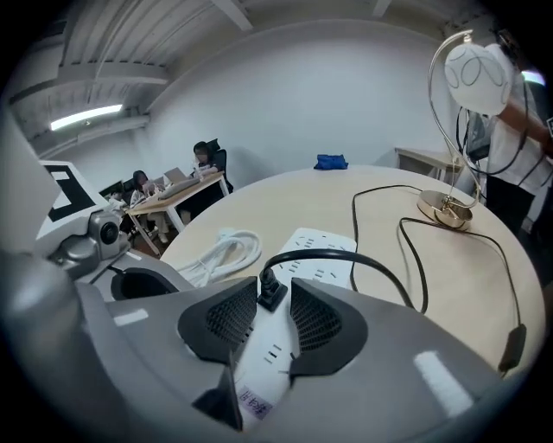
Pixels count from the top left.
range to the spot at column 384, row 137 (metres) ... 1.063
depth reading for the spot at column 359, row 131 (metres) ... 1.122
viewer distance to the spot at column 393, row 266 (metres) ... 0.137
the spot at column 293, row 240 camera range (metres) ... 0.185
